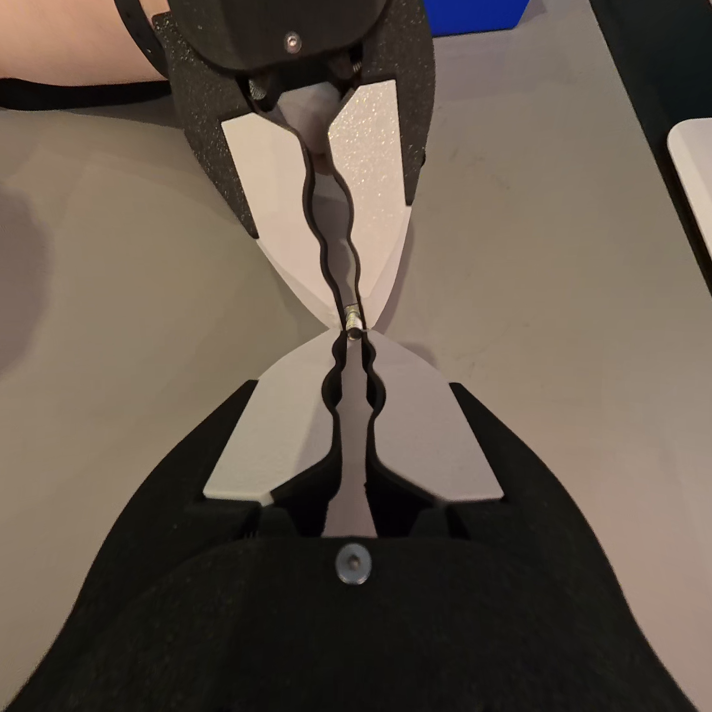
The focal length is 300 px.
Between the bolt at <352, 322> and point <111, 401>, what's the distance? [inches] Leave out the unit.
7.2
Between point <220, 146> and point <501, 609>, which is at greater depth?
point <220, 146>
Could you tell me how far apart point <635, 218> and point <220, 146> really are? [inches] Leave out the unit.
11.9
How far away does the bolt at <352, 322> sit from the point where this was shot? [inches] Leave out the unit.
5.4
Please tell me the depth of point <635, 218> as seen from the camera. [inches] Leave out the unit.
9.4
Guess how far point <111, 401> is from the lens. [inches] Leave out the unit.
8.0
